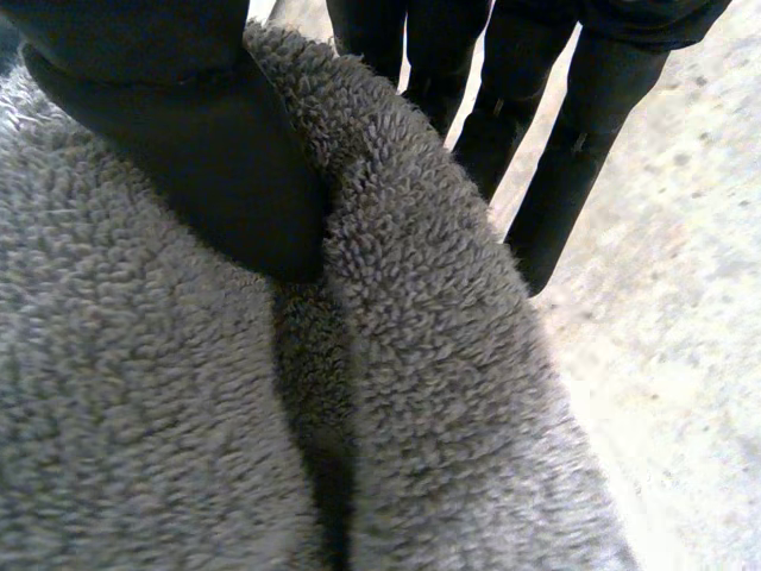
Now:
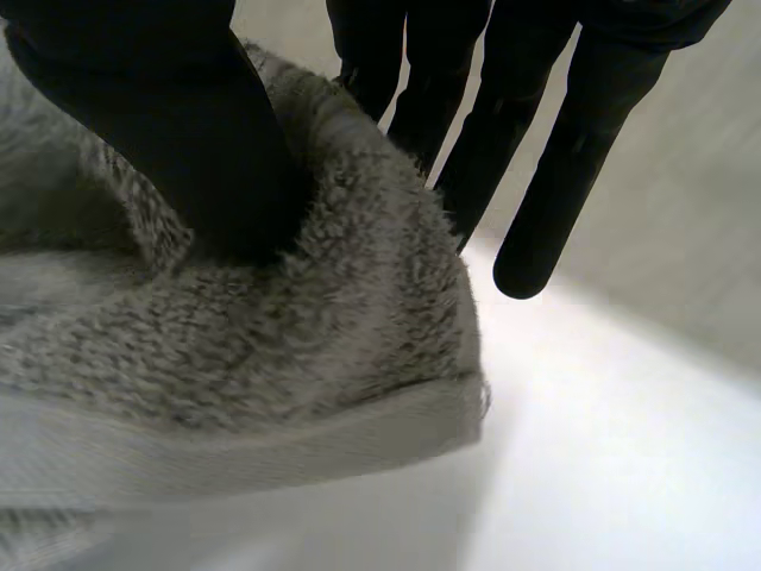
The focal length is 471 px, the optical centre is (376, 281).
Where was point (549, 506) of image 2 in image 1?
out of view
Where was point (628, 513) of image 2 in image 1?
out of view
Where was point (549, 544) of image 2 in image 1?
out of view
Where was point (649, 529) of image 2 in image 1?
out of view
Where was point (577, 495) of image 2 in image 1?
out of view
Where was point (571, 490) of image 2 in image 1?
out of view
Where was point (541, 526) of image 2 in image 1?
out of view
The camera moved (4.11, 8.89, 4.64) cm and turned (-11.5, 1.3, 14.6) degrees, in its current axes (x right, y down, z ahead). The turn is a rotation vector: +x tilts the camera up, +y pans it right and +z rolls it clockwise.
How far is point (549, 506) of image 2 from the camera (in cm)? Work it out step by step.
Match in image 1: out of view, so can't triangulate
Estimated depth ≈ 28.6 cm
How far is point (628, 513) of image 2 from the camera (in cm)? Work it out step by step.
Match in image 1: out of view, so can't triangulate
Estimated depth ≈ 29.8 cm
